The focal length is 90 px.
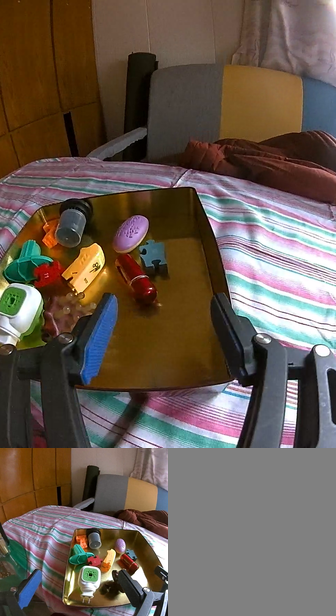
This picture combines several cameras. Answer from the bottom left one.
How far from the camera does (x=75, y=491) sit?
1447mm

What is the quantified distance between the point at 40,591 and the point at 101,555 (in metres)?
0.225

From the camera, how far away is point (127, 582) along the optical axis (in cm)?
7.7

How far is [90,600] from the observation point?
6.90 inches

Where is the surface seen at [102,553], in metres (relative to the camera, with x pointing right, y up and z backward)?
(0.066, -0.074, -0.313)

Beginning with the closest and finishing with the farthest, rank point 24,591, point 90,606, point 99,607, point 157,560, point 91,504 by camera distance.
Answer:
point 24,591, point 99,607, point 90,606, point 157,560, point 91,504

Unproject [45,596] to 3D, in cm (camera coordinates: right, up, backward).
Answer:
(-9.8, -16.5, -17.6)

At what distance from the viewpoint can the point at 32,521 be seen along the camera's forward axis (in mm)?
525

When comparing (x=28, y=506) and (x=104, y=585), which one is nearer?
(x=104, y=585)

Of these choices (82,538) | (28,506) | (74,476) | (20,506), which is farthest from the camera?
(74,476)

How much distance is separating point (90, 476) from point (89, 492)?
24.7cm

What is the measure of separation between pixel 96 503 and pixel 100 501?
0.052 m

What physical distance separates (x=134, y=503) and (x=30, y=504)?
3.728ft

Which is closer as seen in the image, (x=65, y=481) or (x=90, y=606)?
(x=90, y=606)

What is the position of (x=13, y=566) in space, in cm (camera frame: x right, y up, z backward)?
(-25.7, -11.7, -24.1)

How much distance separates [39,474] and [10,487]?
1.186 ft

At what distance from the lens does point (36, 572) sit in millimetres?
90

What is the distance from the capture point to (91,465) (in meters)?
1.116

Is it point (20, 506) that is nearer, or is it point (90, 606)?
point (90, 606)

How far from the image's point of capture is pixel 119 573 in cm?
9.9

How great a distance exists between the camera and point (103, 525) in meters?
0.486

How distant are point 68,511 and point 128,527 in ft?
1.384

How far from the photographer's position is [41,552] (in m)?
0.307
